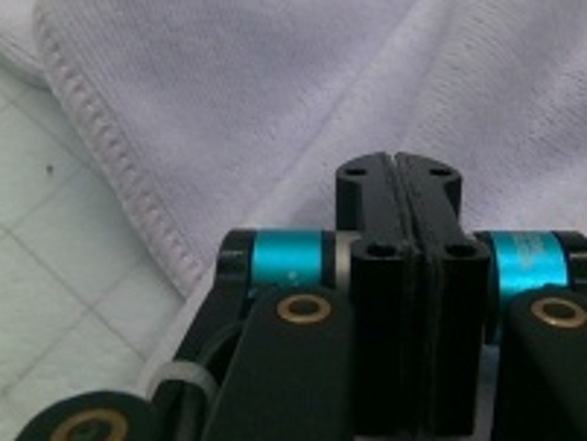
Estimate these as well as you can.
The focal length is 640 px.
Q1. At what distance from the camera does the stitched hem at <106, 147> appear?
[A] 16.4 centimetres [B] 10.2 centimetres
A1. B

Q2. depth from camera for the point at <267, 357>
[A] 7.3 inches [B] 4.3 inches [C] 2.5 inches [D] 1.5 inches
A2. C

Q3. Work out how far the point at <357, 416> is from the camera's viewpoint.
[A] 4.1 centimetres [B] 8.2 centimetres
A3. B

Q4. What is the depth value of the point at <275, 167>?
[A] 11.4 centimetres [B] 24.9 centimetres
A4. A

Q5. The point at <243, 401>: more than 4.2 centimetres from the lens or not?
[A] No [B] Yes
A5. B

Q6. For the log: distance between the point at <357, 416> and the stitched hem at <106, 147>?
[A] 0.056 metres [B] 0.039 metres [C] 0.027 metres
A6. A

